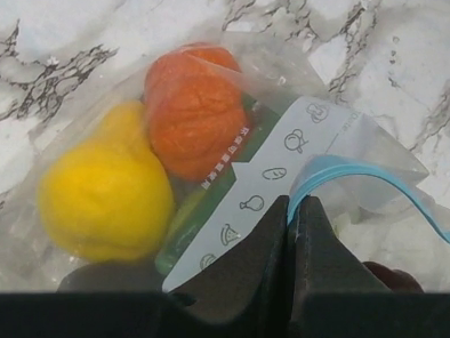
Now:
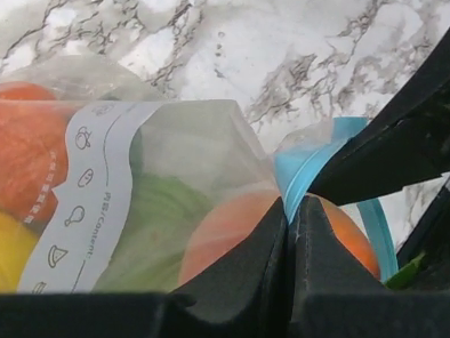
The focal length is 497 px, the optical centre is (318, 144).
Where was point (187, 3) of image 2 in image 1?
[360, 8]
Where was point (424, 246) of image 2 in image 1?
out of view
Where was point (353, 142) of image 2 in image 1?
moved
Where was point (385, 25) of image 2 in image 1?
out of view
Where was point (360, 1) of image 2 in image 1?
out of view
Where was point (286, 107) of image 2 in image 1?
out of view
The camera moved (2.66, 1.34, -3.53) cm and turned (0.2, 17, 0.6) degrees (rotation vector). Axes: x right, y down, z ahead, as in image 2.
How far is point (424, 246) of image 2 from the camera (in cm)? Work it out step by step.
In image 1: out of view, so can't triangulate
Depth by eye ≈ 52.2 cm
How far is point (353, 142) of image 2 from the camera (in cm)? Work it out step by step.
In image 1: it moved, so can't triangulate
Depth by eye ≈ 19.0 cm
